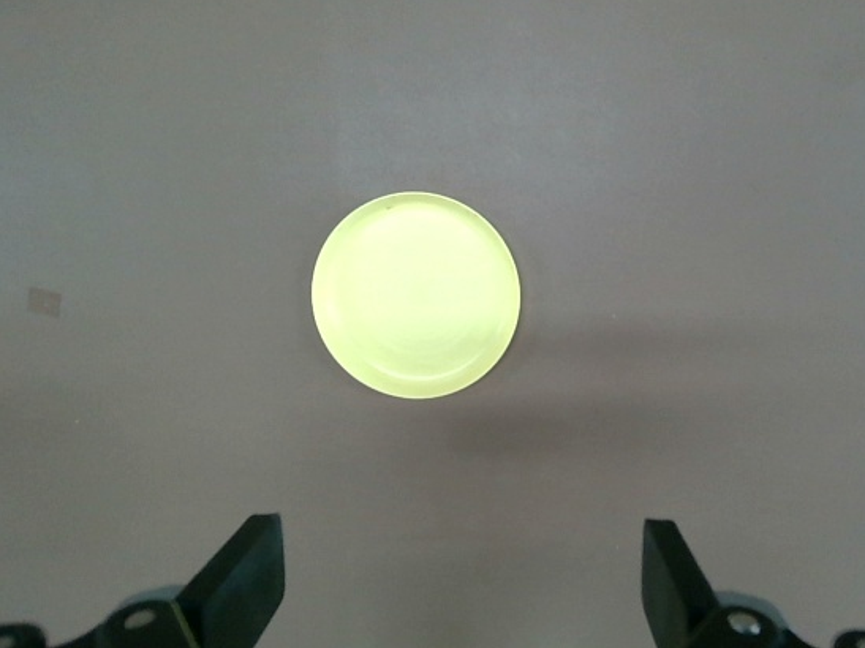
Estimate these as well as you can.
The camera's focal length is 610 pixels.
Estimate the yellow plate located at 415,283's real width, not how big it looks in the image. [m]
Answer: Measured across, the yellow plate located at 415,283 comes to 0.186 m.
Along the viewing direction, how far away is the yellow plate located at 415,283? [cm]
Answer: The range from the camera to the yellow plate located at 415,283 is 55.7 cm.
